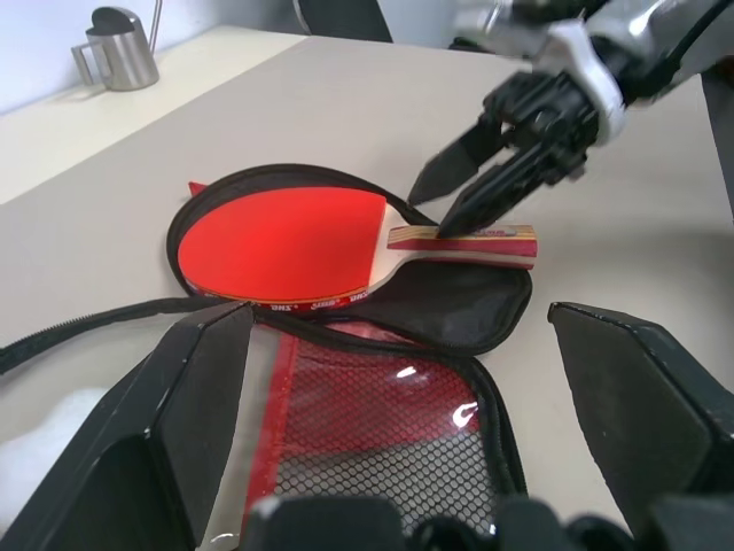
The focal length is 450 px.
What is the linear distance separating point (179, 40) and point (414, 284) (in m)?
0.74

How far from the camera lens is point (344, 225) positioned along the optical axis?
1.071 ft

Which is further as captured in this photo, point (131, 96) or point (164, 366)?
point (131, 96)

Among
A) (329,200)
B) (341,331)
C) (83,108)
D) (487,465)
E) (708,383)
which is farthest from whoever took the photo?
(83,108)

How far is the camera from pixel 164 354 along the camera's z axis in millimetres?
70

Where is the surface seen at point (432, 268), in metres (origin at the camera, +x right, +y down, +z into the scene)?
(0.045, -0.006, 0.301)

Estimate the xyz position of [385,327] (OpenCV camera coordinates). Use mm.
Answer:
(12, 28, 254)

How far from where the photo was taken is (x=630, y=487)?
7.3 centimetres

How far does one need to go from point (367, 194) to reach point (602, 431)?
11.57 inches

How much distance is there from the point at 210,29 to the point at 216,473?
0.93 metres

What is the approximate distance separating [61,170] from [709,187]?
0.59 m

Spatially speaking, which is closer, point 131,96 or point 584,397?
point 584,397

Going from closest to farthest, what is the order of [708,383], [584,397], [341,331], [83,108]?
1. [708,383]
2. [584,397]
3. [341,331]
4. [83,108]

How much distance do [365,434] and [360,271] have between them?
0.345 ft

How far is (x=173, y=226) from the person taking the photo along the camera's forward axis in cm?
33.9

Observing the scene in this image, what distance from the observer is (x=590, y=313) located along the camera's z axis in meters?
0.09

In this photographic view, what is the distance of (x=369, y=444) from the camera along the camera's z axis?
0.21 metres

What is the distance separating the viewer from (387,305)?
0.27 meters

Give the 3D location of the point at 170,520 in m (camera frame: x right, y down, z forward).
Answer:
(-0.029, 0.036, 0.066)

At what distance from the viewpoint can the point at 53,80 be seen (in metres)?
0.63

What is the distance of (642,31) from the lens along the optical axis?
221mm

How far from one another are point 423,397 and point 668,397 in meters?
0.17

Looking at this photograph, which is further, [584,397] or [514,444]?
[514,444]
